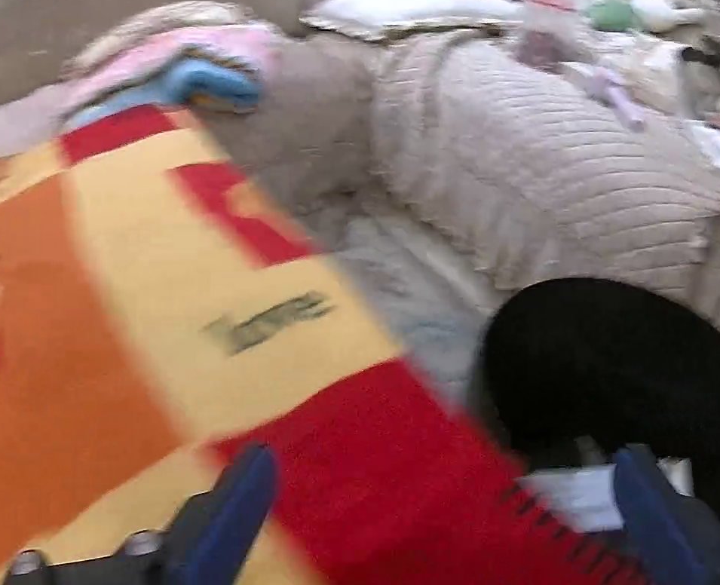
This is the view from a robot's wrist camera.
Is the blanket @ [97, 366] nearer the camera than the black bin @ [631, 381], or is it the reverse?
The blanket, by the look of it.
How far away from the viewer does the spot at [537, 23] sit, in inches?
38.2 in.
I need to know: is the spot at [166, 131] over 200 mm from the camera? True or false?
true
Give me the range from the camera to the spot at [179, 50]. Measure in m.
It's 0.802 m away.
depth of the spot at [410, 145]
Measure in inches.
41.7 in or so.
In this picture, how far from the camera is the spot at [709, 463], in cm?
The spot at [709, 463] sits about 23.0 cm away.
